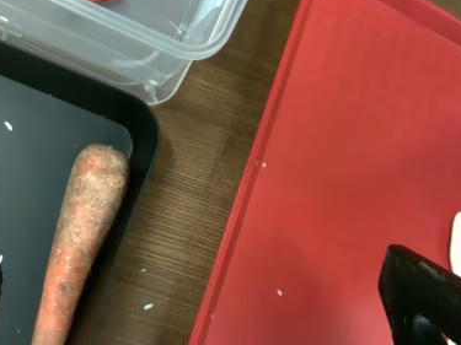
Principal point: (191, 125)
How is the carrot positioned relative to the gripper's fingertips? Answer with x, y, z in centimetres, where the camera axes are x forward, y left, z up.
(13.1, 6.1, -2.5)

